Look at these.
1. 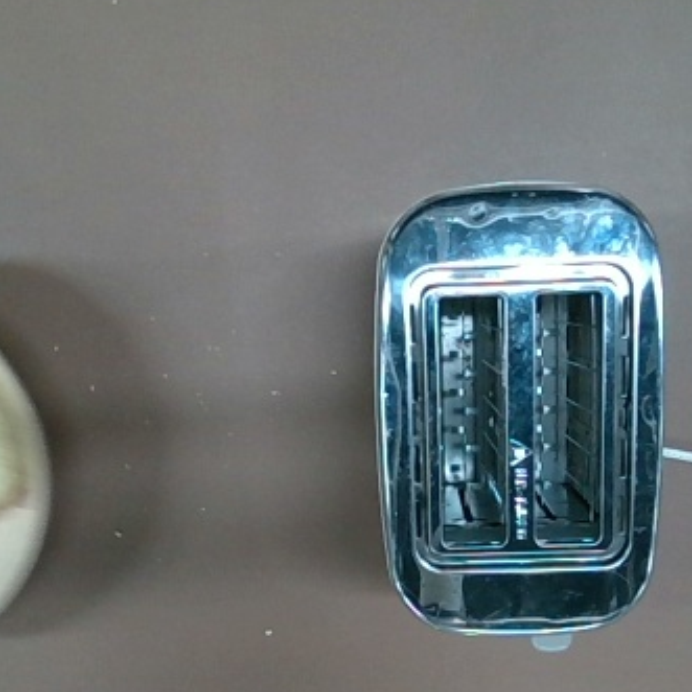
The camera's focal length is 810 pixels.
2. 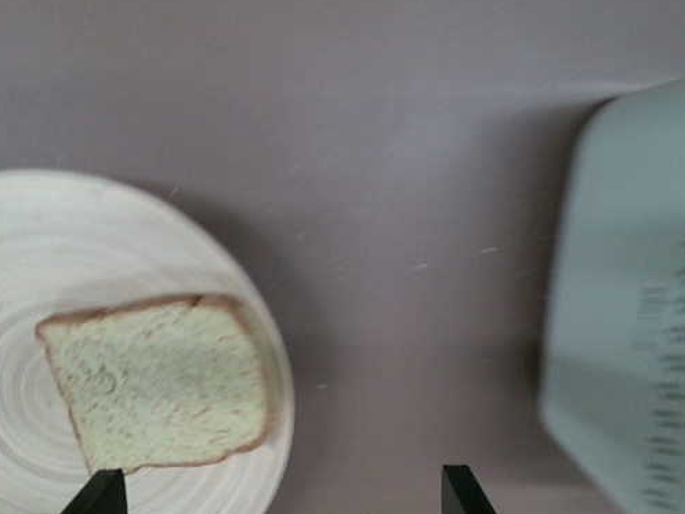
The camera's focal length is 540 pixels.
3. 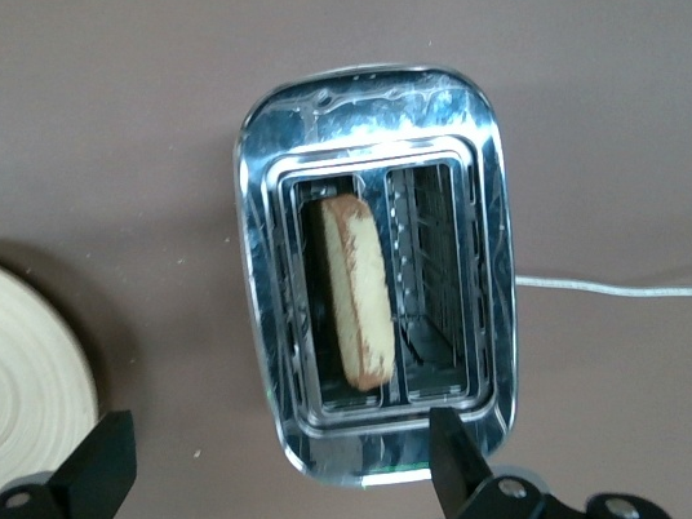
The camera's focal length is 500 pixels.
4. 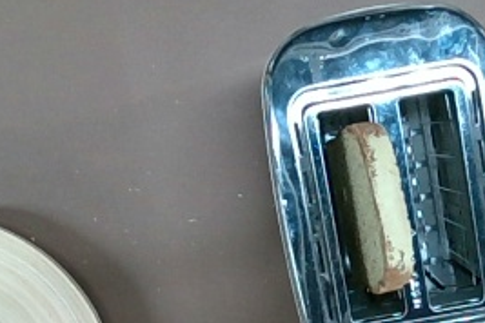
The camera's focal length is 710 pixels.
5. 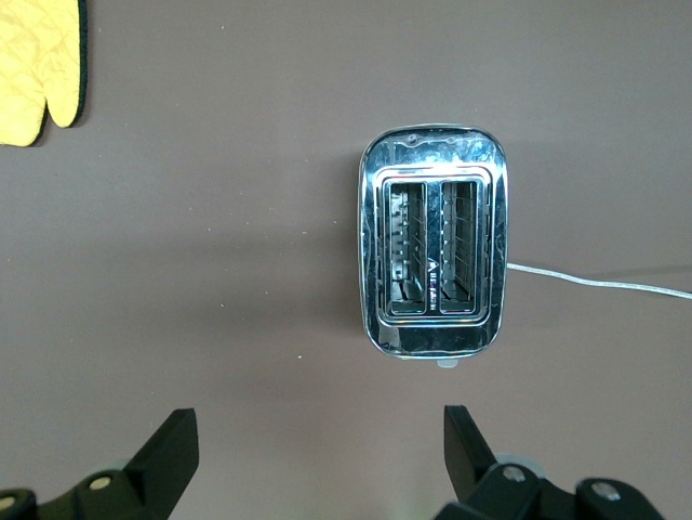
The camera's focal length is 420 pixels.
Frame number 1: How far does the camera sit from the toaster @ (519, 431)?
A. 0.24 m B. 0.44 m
B
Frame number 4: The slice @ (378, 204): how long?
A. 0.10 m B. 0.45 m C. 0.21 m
A
